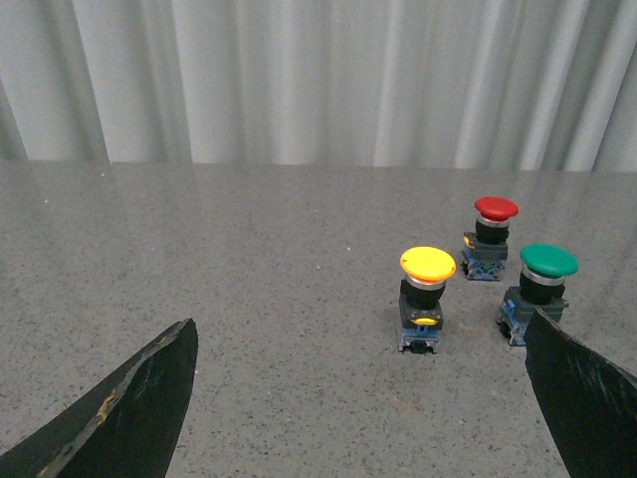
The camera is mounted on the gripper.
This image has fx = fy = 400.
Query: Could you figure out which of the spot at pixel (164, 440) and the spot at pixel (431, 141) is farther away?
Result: spot at pixel (431, 141)
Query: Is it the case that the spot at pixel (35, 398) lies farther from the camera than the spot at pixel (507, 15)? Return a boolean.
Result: false
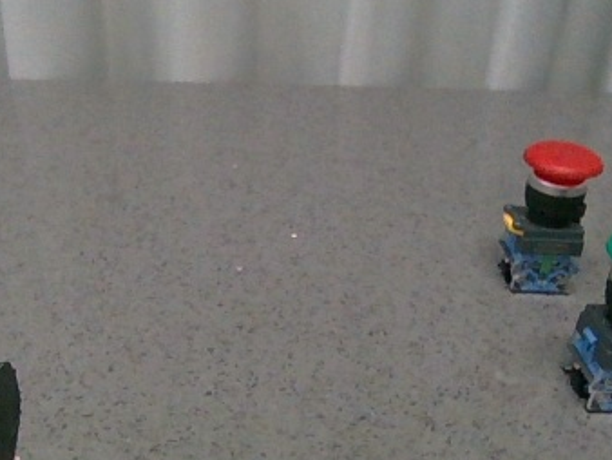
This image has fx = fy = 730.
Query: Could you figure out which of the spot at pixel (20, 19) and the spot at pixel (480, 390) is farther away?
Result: spot at pixel (20, 19)
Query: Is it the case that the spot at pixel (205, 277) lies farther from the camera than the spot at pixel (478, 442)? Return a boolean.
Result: true
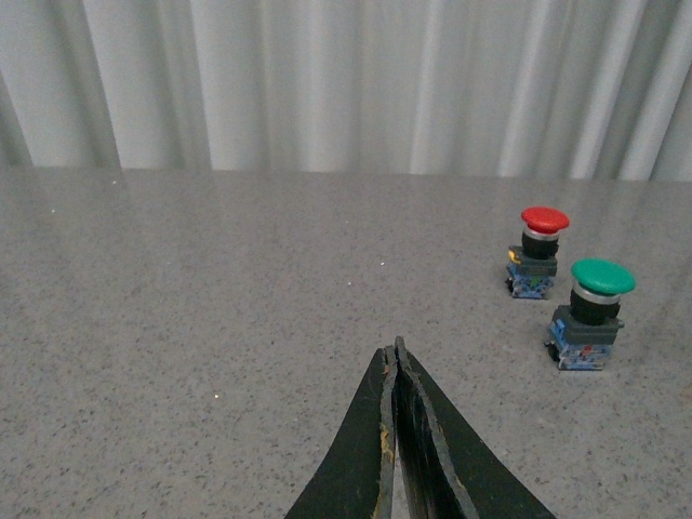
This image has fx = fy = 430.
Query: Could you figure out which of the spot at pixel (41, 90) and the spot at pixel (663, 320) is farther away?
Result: spot at pixel (41, 90)
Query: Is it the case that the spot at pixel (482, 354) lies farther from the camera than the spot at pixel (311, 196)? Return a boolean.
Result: false
